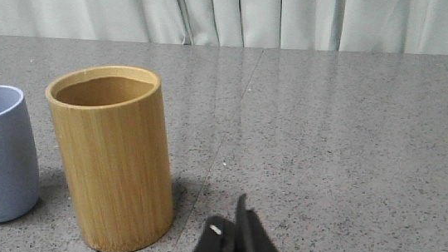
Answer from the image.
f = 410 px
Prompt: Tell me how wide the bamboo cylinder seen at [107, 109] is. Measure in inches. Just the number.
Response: 3.0

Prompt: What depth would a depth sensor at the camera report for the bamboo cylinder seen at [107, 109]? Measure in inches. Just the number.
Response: 10.7

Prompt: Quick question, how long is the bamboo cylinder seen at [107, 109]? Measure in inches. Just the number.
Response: 5.9

